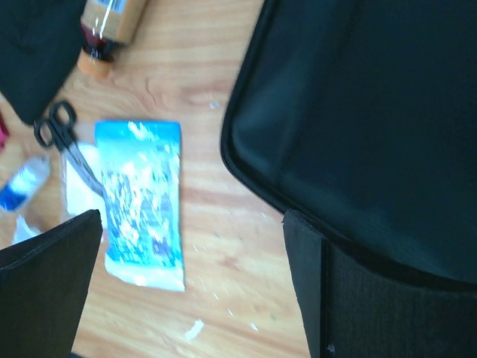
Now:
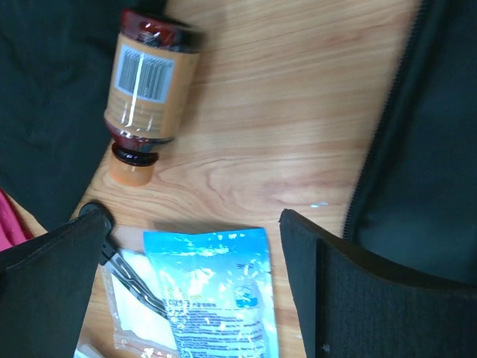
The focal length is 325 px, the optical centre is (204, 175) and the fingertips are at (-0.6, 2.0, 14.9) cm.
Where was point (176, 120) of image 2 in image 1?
[128, 32]
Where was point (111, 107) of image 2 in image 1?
[86, 12]
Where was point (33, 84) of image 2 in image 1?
out of view
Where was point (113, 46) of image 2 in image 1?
out of view
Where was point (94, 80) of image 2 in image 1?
[76, 0]
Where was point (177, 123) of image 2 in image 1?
[129, 35]
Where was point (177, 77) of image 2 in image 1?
out of view
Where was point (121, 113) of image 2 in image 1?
[92, 16]
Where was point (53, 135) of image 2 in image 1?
[40, 41]
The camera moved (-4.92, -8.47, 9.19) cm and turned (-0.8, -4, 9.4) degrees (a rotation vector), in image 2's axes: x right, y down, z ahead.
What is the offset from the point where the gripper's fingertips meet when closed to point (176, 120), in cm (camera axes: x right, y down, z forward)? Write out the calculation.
In image 1: (128, 32)
Lens distortion: small
Without the rotation = (128, 32) rotated by (0.8, 4, -9.4) degrees = (129, 41)
Parallax in y = 41 - 120 = -79 px
Pixels from centre = 41 - 175 = -134 px
Depth = (focal length * move down - pixels from centre * move ahead) / parallax = (325 * (-8.47) - (-134) * 9.19) / (-79) = (-2752.75 - (-1231.46)) / (-79) = -1521.29 / (-79) = 19.3 cm
Right of the camera = (x - centre x) * depth / focal length = (176 - 204) * 19.3 / 325 = -1.7 cm
Down from the camera = (y - centre y) * depth / focal length = (120 - 175) * 19.3 / 325 = -3.3 cm
Offset = (right, down, depth) - fingertips = (-1.7, -3.3, 19.3) - (-0.6, 2.0, 14.9) = (-1.1, -5.3, 4.4) cm
Between the fingers? no
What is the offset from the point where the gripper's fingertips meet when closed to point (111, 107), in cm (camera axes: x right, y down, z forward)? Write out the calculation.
In image 1: (86, 12)
Lens distortion: small
Without the rotation = (86, 12) rotated by (0.8, 4, -9.4) degrees = (86, 30)
Parallax in y = 30 - 107 = -77 px
Pixels from centre = 30 - 175 = -145 px
Depth = (focal length * move down - pixels from centre * move ahead) / parallax = (325 * (-8.47) - (-145) * 9.19) / (-77) = (-2752.75 - (-1332.55)) / (-77) = -1420.2 / (-77) = 18.4 cm
Right of the camera = (x - centre x) * depth / focal length = (111 - 204) * 18.4 / 325 = -5.3 cm
Down from the camera = (y - centre y) * depth / focal length = (107 - 175) * 18.4 / 325 = -3.8 cm
Offset = (right, down, depth) - fingertips = (-5.3, -3.8, 18.4) - (-0.6, 2.0, 14.9) = (-4.7, -5.8, 3.5) cm
Between the fingers? no
